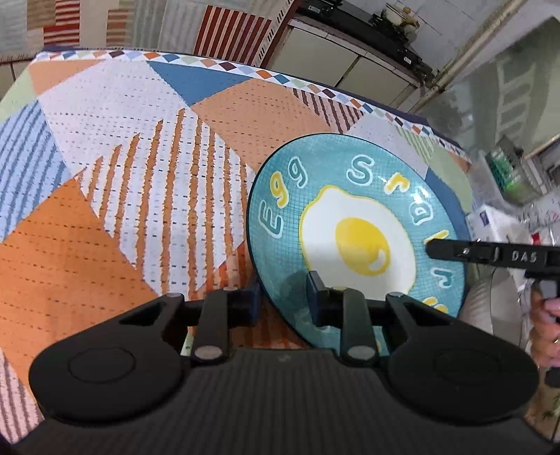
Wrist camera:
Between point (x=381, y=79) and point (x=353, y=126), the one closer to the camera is point (x=353, y=126).
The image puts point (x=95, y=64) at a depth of 19.2 cm.
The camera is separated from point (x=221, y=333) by 7.0 cm.
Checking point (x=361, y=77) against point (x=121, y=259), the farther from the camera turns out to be point (x=361, y=77).
